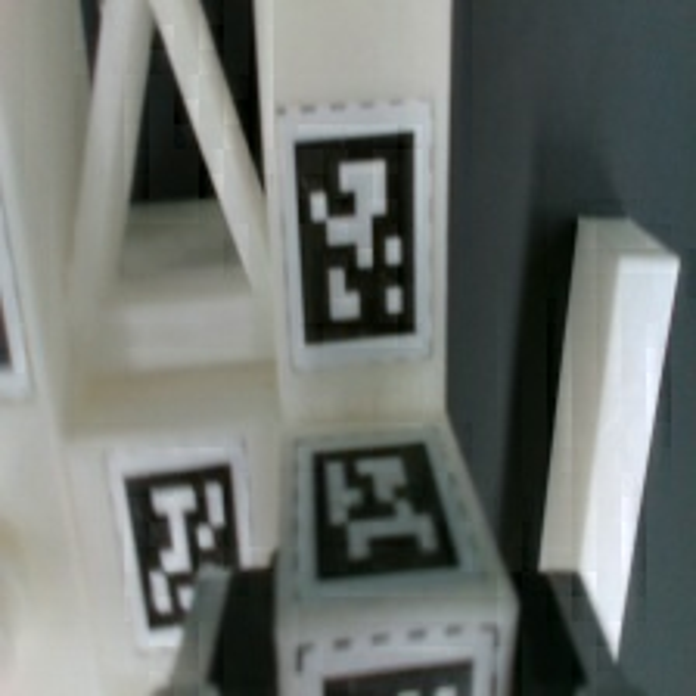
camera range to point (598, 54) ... 18 cm
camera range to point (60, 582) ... 11 cm
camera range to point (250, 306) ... 13 cm
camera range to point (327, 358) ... 11 cm
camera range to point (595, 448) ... 18 cm
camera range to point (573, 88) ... 18 cm
